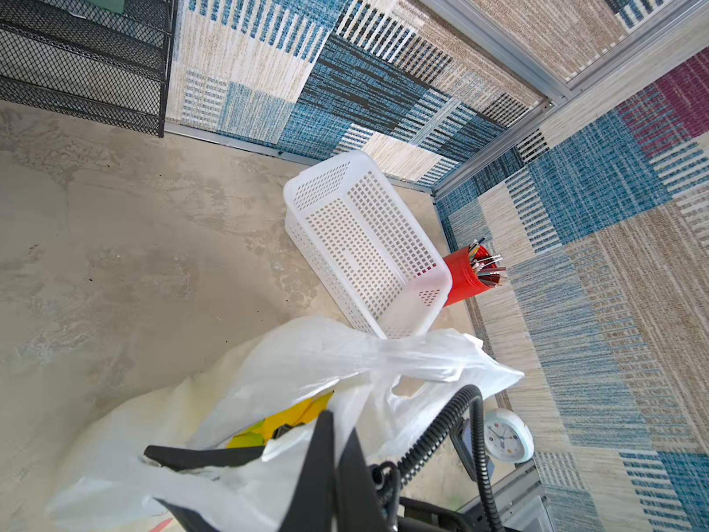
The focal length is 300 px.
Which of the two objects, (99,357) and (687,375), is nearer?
(99,357)

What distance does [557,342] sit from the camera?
0.749m

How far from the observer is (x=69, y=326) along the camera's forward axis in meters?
0.358

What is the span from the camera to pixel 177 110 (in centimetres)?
53.5

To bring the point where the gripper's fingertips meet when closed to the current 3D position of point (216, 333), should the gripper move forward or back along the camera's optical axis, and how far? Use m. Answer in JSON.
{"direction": "forward", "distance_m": 0.358}

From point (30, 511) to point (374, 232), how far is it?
65.4 cm

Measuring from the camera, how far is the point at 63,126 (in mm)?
431

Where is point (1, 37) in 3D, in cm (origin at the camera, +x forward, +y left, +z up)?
(35.5, 46.3, 28.1)

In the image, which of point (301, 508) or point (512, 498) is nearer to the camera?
point (301, 508)

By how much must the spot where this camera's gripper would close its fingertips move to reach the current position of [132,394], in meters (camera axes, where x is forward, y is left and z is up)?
(0.276, 0.282, -0.107)

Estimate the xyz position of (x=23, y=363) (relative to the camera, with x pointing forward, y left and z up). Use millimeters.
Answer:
(325, 383, -106)

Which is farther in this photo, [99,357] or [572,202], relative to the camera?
[572,202]

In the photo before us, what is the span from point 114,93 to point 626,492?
1.174 meters

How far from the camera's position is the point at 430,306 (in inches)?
24.21

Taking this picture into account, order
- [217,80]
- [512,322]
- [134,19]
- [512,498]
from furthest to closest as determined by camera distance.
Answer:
1. [512,322]
2. [512,498]
3. [217,80]
4. [134,19]

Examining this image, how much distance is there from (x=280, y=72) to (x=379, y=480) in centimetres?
59.3

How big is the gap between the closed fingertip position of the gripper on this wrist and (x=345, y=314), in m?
0.500

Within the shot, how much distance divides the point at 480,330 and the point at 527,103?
56.5 cm

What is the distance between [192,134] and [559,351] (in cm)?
93.5

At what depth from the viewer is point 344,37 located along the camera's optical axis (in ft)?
1.626

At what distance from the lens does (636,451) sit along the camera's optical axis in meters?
0.638

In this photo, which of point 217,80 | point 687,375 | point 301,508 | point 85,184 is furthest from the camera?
point 687,375

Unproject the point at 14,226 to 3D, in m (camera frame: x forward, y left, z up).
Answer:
(0.360, 0.441, 0.048)

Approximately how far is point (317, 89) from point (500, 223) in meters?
0.603

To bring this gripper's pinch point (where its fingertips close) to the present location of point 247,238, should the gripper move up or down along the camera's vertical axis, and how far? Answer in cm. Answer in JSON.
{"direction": "up", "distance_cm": 9.6}

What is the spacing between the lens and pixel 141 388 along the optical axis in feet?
1.244

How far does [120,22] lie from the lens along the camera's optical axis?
1.276 feet
